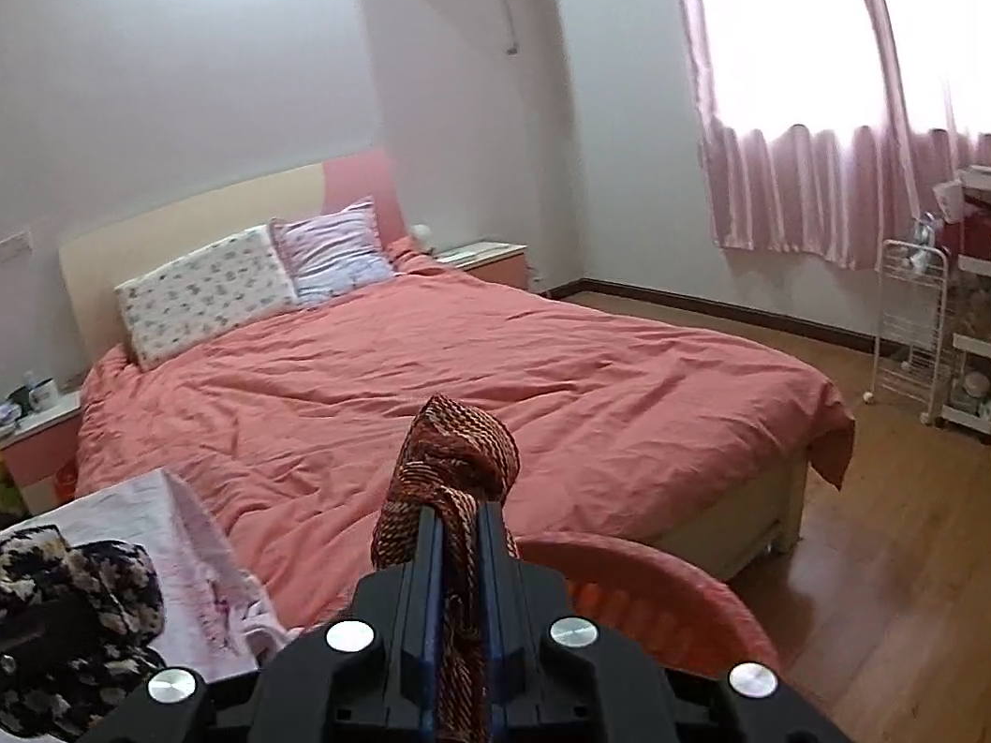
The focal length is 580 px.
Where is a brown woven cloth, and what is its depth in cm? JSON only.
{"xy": [461, 460], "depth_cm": 13.7}
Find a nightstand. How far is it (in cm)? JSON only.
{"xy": [492, 260], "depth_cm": 249.6}
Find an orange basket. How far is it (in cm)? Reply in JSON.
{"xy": [632, 578], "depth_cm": 32.3}
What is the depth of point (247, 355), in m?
1.754
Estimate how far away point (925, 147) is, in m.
1.357
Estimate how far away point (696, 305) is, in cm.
265.0
